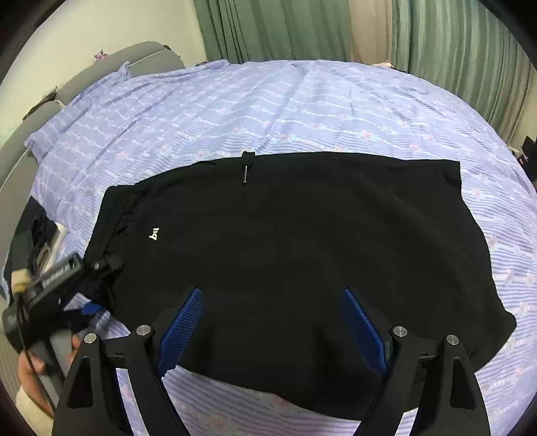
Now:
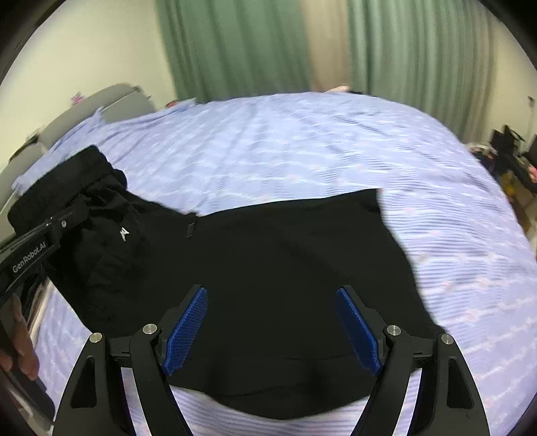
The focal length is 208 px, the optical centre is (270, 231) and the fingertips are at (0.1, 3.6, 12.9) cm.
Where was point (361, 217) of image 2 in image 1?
[440, 189]
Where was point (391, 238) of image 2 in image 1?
[470, 215]
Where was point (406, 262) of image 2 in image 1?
[485, 242]
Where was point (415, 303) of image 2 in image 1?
[485, 287]
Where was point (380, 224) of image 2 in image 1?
[459, 199]
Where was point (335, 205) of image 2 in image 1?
[417, 170]
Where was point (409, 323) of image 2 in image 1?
[477, 308]
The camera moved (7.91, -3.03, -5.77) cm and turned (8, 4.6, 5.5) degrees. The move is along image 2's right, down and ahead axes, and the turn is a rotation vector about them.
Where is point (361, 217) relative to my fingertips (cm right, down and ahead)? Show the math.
Match in image 1: (440, 189)
Lens distortion: too large to triangulate
Estimated depth ≈ 28.7 cm
Right of the camera ≈ 13.6 cm
Down from the camera ≈ -2.0 cm
From the fingertips = (right, down, depth) − fingertips = (13.6, -2.0, 28.7) − (0.1, 3.6, 12.9) = (13.5, -5.6, 15.8) cm
Between the fingers? no
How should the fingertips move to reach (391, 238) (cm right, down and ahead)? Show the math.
Match in image 1: (470, 215)
Lens distortion: too large to triangulate
Estimated depth ≈ 25.9 cm
Right of the camera ≈ 17.3 cm
Down from the camera ≈ 1.1 cm
From the fingertips = (right, down, depth) − fingertips = (17.3, 1.1, 25.9) − (0.1, 3.6, 12.9) = (17.2, -2.5, 13.0) cm
Between the fingers? no
